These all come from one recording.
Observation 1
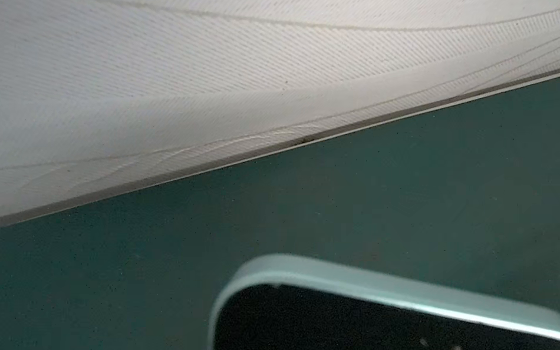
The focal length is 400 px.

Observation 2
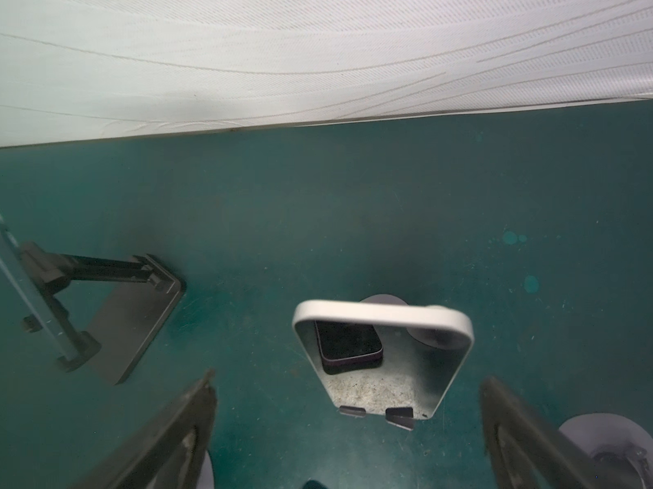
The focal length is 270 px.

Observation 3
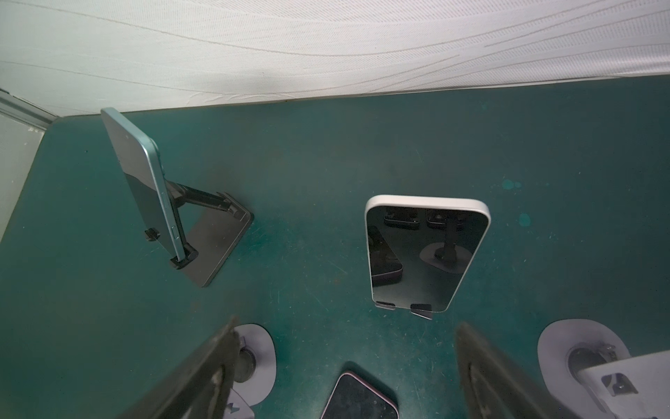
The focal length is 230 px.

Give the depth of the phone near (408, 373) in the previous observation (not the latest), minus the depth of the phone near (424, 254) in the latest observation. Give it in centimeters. -3.0
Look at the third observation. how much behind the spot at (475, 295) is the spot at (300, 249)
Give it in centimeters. 4.9
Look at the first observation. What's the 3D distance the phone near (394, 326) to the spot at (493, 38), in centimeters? 27.6
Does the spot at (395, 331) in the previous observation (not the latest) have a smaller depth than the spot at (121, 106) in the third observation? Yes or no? yes
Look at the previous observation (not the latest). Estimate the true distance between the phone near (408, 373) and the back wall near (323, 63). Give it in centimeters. 26.1
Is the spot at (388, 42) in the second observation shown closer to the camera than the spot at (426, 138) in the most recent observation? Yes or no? yes
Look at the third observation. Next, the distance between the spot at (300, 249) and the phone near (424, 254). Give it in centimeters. 19.1
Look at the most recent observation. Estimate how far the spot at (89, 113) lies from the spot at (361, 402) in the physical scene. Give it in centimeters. 68.8
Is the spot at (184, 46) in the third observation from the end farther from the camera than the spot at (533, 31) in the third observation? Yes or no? no
